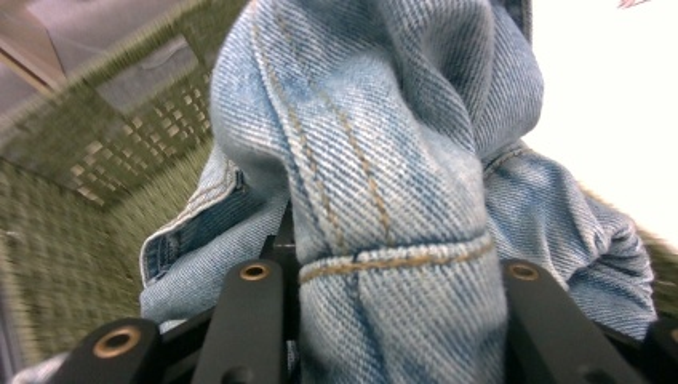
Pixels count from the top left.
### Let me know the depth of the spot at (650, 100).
The z-distance from the camera to the spot at (650, 100) is 29.2 cm.

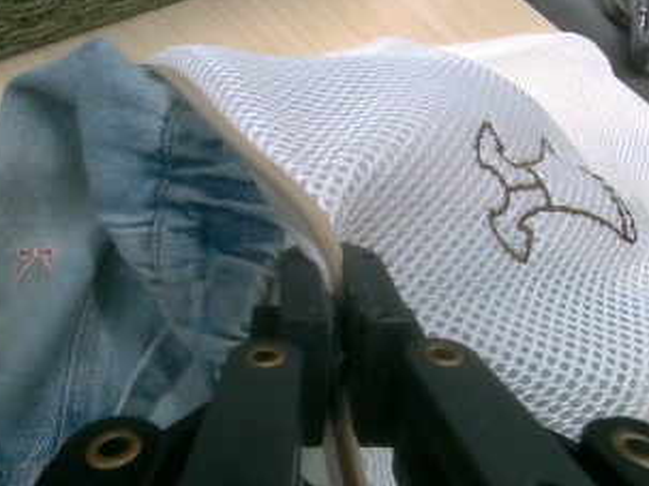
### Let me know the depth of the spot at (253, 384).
The z-distance from the camera to the spot at (253, 384) is 6.2 cm.

